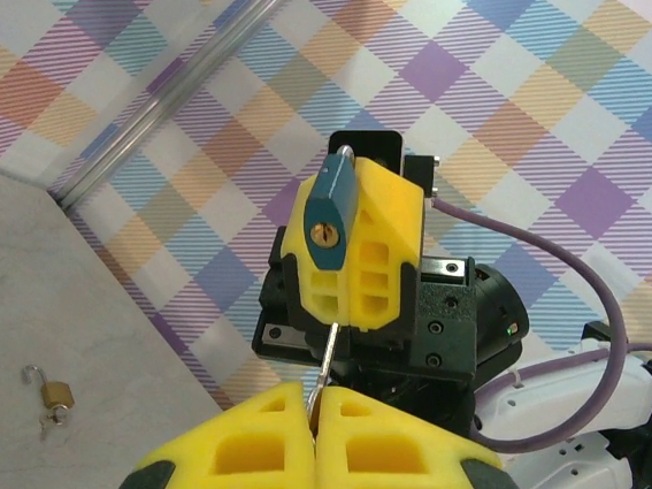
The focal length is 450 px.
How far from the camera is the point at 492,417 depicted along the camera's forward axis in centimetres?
31.5

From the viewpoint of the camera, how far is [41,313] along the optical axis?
0.503 metres

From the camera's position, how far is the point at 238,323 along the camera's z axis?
2.607 feet

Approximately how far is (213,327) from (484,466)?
2.551 feet

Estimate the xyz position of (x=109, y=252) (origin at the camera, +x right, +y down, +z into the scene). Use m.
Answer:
(-0.415, 0.015, 0.851)

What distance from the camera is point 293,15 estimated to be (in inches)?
34.44

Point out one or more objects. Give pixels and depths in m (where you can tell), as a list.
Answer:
- keyhole (322,235): 0.119 m
- key (327,358)
- lock (328,204): 0.115 m

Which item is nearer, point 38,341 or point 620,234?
point 38,341

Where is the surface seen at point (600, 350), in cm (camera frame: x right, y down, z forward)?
(22.4, 8.6, 37.2)

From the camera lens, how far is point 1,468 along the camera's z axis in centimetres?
32.0

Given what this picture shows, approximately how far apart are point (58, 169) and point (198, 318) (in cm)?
37.9

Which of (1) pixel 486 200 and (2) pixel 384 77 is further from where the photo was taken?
(2) pixel 384 77

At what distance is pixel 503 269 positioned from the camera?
29.43 inches

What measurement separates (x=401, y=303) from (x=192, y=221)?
73.1 centimetres

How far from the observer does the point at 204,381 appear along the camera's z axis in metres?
0.783

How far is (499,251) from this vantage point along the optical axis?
753 mm

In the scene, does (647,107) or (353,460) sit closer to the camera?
(353,460)

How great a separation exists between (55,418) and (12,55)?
502 millimetres
